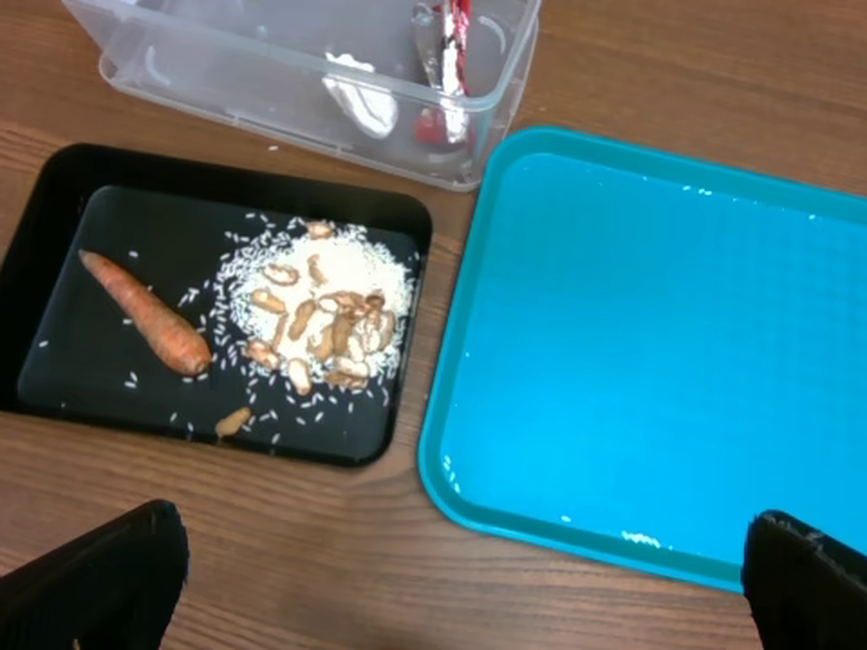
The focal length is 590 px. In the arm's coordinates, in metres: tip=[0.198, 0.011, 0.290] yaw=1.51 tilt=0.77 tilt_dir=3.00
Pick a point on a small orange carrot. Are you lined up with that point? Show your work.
Small orange carrot: pixel (179, 345)
Spot straight below the gripper: (430, 520)
Offset right in the picture ≈ -0.166 m
Offset up in the picture ≈ 0.106 m
Picture right, in the arm's axes = (cos(yaw), sin(yaw)) = (cos(1.51), sin(1.51)) = (0.061, 0.998)
Picture up, in the arm's axes = (-sin(yaw), cos(yaw)) = (-0.998, 0.061)
Move = offset right * picture right + offset up * picture up = -0.166 * (0.061, 0.998) + 0.106 * (-0.998, 0.061) = (-0.116, -0.159) m
Target = tip + move = (0.198, 0.011) + (-0.116, -0.159) = (0.082, -0.148) m
Distance to move = sqrt((-0.116)^2 + (-0.159)^2) = 0.197 m
Lined up (within 0.02 m)? 0.197 >= 0.02, so no
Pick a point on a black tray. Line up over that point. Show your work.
Black tray: pixel (118, 201)
Spot straight below the gripper: (430, 520)
Offset right in the picture ≈ -0.236 m
Offset up in the picture ≈ 0.222 m
Picture right, in the arm's axes = (cos(yaw), sin(yaw)) = (cos(1.51), sin(1.51)) = (0.061, 0.998)
Picture up, in the arm's axes = (-sin(yaw), cos(yaw)) = (-0.998, 0.061)
Move = offset right * picture right + offset up * picture up = -0.236 * (0.061, 0.998) + 0.222 * (-0.998, 0.061) = (-0.236, -0.222) m
Target = tip + move = (0.198, 0.011) + (-0.236, -0.222) = (-0.038, -0.211) m
Distance to move = sqrt((-0.236)^2 + (-0.222)^2) = 0.324 m
Already lined up (within 0.02 m)? 0.324 >= 0.02, so no
